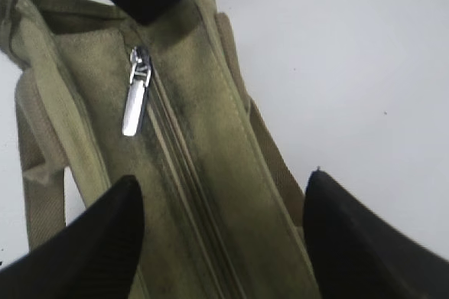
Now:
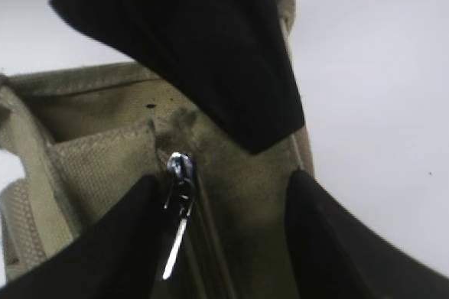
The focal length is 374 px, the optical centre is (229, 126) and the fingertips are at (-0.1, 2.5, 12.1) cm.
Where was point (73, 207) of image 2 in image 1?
[70, 75]
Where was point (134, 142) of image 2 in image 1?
[109, 39]
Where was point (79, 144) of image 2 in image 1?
[72, 37]
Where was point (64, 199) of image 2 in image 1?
[64, 69]
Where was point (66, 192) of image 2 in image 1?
[65, 64]
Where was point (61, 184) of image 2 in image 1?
[62, 59]
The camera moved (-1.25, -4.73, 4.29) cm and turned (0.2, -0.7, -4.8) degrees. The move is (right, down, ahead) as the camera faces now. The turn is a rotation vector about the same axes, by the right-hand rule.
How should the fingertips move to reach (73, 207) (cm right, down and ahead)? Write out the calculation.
Same point in image 1: (70, 75)
Lens distortion: small
With the camera's turn undone = (70, 75) rotated by (-0.2, 0.7, 4.8) degrees = (80, 64)
Parallax in y = 64 - 207 = -143 px
Pixels from centre = 64 - 126 = -62 px
Depth = (focal length × move down - pixels from centre × move ahead) / parallax = (374 × (-4.73) - (-62) × 4.29) / (-143) = (-1769.02 - (-265.98)) / (-143) = -1503.04 / (-143) = 10.5 cm
Right of the camera = (x - centre x) × depth / focal length = (73 - 229) × 10.5 / 374 = -4.4 cm
Down from the camera = (y - centre y) × depth / focal length = (207 - 126) × 10.5 / 374 = 2.3 cm
From the fingertips = (right, down, depth) - fingertips = (-4.4, 2.3, 10.5) - (-0.1, 2.5, 12.1) = (-4.3, -0.2, -1.6) cm
Between the fingers? maybe
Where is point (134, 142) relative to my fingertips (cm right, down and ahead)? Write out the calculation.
Same point in image 1: (109, 39)
Lens distortion: small
With the camera's turn undone = (109, 39) rotated by (-0.2, 0.7, 4.8) degrees = (122, 31)
Parallax in y = 31 - 142 = -111 px
Pixels from centre = 31 - 126 = -95 px
Depth = (focal length × move down - pixels from centre × move ahead) / parallax = (374 × (-4.73) - (-95) × 4.29) / (-111) = (-1769.02 - (-407.55)) / (-111) = -1361.47 / (-111) = 12.3 cm
Right of the camera = (x - centre x) × depth / focal length = (134 - 229) × 12.3 / 374 = -3.1 cm
Down from the camera = (y - centre y) × depth / focal length = (142 - 126) × 12.3 / 374 = 0.5 cm
From the fingertips = (right, down, depth) - fingertips = (-3.1, 0.5, 12.3) - (-0.1, 2.5, 12.1) = (-3.0, -2.0, 0.2) cm
Between the fingers? maybe
